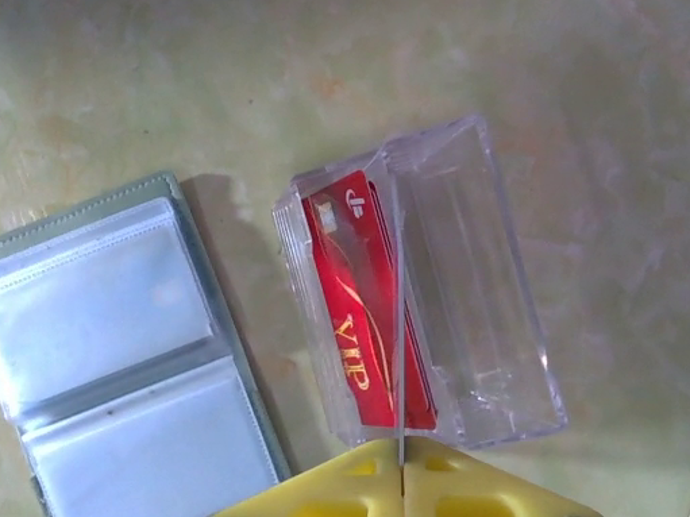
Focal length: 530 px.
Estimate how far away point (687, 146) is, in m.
0.226
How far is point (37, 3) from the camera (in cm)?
23.0
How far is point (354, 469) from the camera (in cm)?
7.9
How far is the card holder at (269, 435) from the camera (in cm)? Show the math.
Actual span: about 10.1 cm
Edges: (15, 429), (243, 343)
Span in the image = sqrt((243 - 15)^2 + (429 - 343)^2) = 244 px
Distance = focal length * actual span / span in the image = 530 * 10.1 / 244 = 21.9 cm
